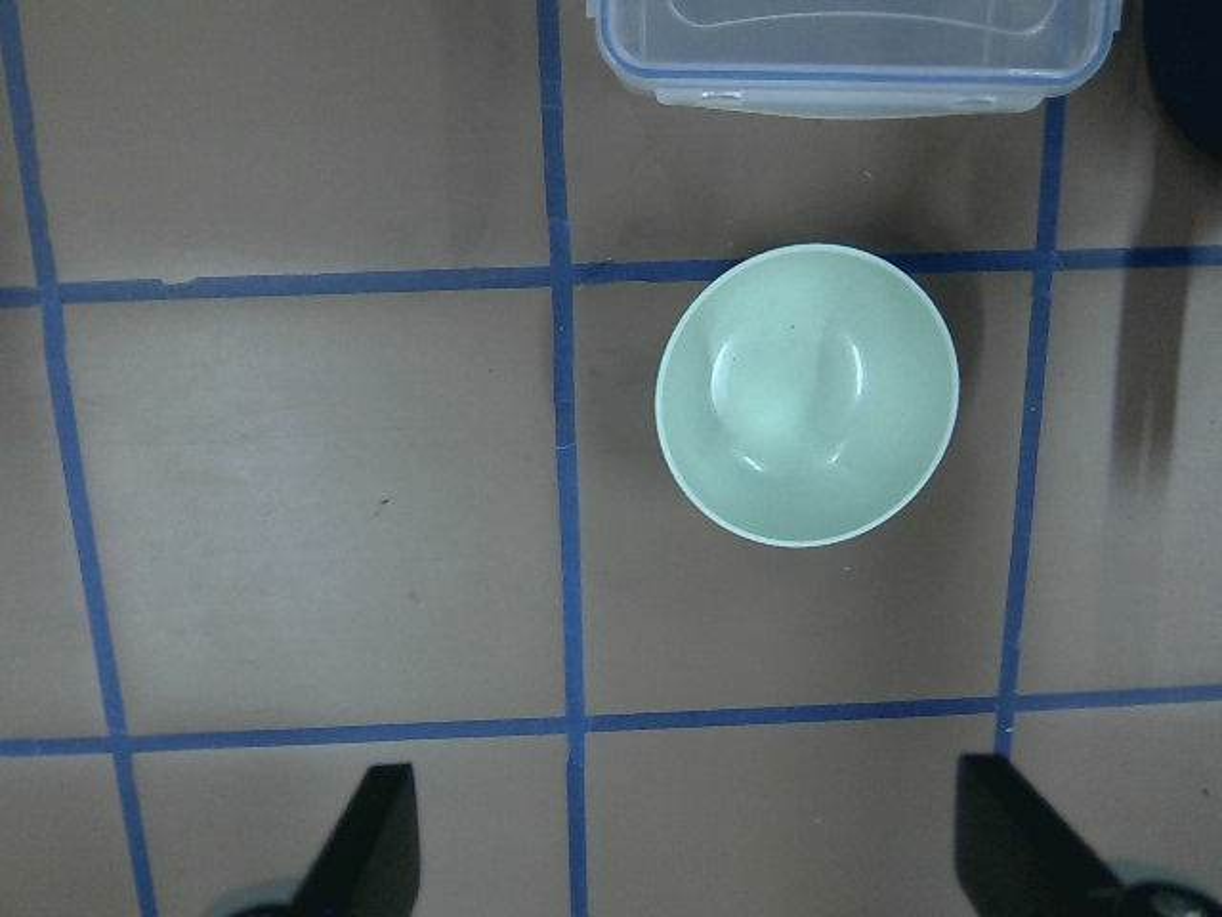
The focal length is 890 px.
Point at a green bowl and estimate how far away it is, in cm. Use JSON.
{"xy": [808, 400], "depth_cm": 43.6}
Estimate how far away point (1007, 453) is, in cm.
45.4
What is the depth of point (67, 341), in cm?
42.4
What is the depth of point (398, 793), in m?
0.135
